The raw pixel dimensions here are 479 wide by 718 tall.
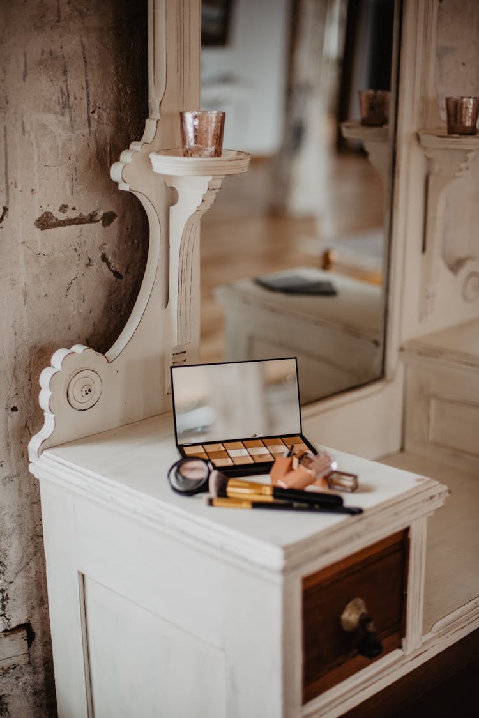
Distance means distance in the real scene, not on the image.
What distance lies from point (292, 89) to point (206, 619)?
619 centimetres

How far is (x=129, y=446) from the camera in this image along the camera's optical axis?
1.50m

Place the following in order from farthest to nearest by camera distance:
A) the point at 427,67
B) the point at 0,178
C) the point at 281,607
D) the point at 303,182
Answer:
the point at 303,182
the point at 427,67
the point at 0,178
the point at 281,607

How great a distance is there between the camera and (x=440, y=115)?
7.02 feet

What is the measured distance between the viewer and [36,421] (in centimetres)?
155

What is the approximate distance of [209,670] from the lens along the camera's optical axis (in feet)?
4.25

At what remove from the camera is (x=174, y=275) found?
5.25ft

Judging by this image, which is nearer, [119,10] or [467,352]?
[119,10]

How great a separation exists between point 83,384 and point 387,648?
26.9 inches

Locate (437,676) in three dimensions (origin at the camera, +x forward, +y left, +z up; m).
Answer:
(1.55, -0.36, -0.58)

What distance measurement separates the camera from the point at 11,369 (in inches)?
58.7

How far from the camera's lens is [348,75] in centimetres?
434

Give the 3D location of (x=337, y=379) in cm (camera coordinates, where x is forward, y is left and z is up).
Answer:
(238, -28, -6)

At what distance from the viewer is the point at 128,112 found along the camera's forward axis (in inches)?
60.9

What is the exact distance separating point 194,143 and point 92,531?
26.5 inches

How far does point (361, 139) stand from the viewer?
2.20 m

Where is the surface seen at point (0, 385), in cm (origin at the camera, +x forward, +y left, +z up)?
(148, 42, -5)

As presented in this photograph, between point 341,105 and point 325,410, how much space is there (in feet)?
6.94

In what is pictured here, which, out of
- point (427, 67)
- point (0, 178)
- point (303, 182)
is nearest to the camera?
point (0, 178)

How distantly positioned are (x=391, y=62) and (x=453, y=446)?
3.19 feet

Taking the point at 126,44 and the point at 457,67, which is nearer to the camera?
the point at 126,44

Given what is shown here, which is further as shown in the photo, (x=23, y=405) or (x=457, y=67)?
(x=457, y=67)

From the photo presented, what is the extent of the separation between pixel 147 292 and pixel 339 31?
4811 millimetres
